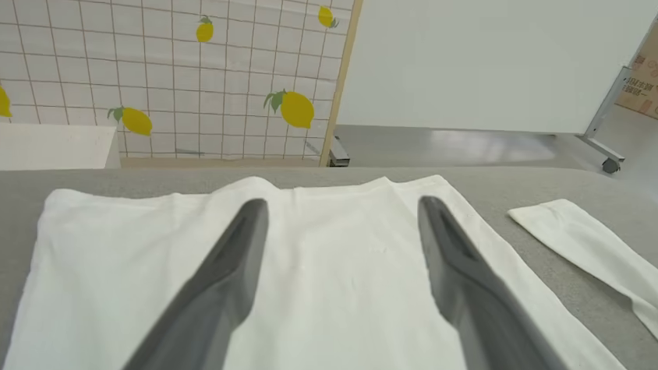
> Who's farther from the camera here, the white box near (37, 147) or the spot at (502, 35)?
the spot at (502, 35)
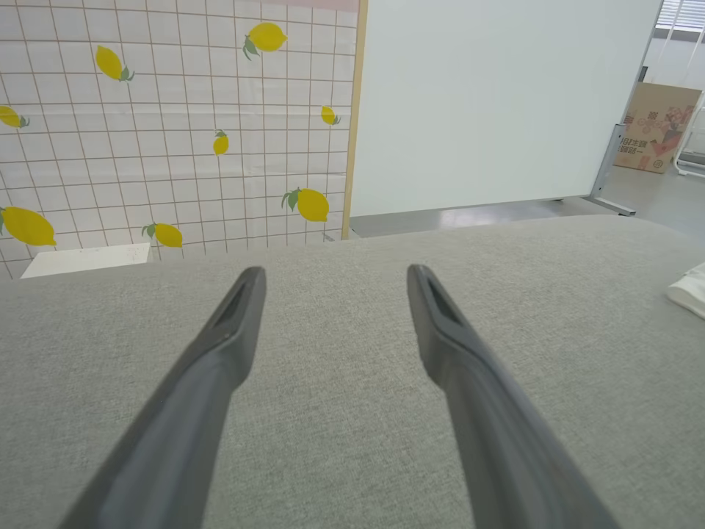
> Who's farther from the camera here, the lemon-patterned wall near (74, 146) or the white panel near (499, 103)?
the white panel
